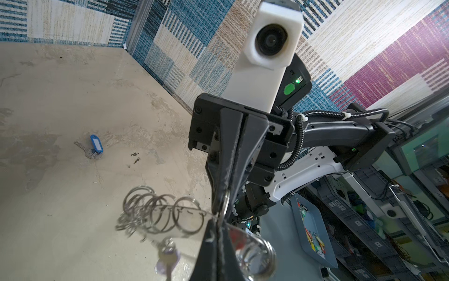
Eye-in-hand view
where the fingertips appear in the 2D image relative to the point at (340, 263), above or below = above
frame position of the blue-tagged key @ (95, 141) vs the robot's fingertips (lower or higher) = higher
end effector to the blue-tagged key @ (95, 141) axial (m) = 0.273
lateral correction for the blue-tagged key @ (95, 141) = left
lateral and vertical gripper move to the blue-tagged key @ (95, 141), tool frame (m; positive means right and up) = [-0.281, -0.092]
